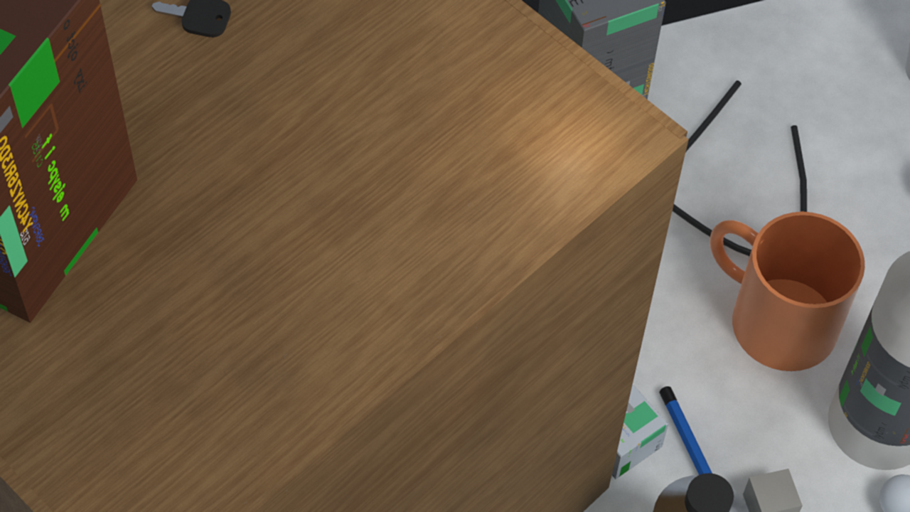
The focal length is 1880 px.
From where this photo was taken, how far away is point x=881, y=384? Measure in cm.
128
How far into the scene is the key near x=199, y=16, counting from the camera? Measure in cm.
101
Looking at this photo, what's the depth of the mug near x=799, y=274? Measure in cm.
143
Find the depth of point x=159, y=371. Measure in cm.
90
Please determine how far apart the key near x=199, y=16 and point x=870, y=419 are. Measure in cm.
58
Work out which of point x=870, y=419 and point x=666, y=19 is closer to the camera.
point x=870, y=419
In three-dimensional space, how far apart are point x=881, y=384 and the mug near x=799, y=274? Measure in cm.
18
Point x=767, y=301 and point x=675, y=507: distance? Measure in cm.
19
